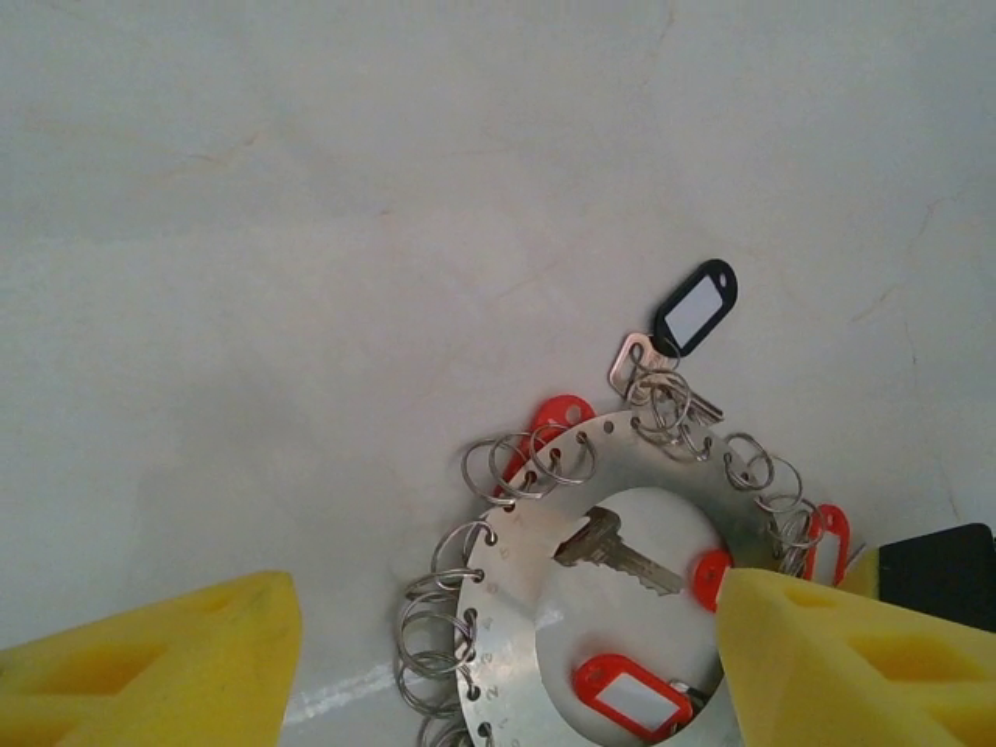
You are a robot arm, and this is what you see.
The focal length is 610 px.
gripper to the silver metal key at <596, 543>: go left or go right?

right

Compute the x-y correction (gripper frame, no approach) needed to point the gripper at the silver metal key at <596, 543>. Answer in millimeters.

right by 31 mm; down by 70 mm

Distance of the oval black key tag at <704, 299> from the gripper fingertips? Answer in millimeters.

169 mm

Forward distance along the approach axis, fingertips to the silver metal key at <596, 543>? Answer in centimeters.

9 cm

